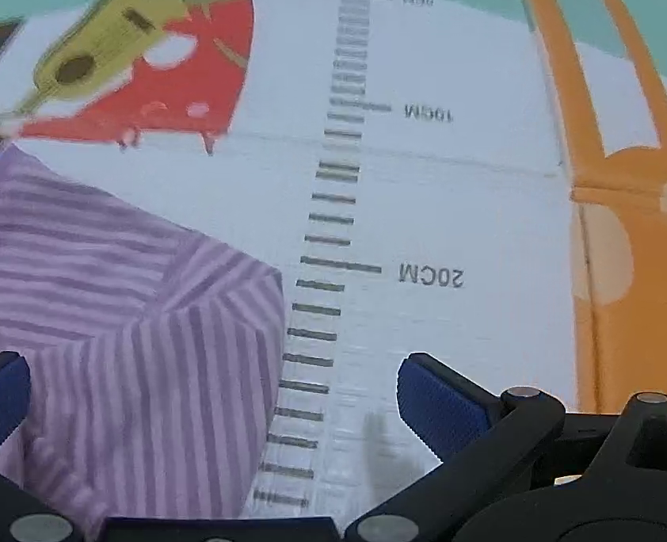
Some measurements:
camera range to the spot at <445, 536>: 0.06 m
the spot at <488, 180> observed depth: 0.29 m
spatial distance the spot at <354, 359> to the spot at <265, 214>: 0.08 m
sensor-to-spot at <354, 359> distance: 0.23 m
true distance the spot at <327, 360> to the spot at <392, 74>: 0.18 m
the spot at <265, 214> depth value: 0.26 m
